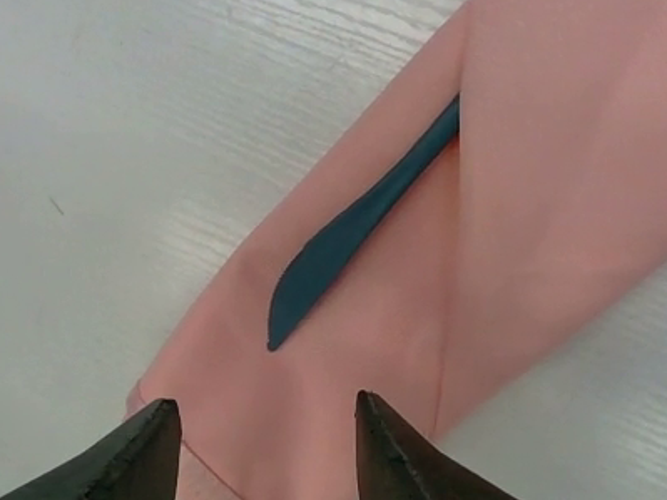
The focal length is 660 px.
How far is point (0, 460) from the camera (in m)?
0.315
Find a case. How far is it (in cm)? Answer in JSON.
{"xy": [554, 169], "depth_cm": 16.4}
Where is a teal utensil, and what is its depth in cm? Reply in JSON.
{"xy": [356, 229], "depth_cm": 19.4}
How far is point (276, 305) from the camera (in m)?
0.212
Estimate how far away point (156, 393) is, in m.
0.234
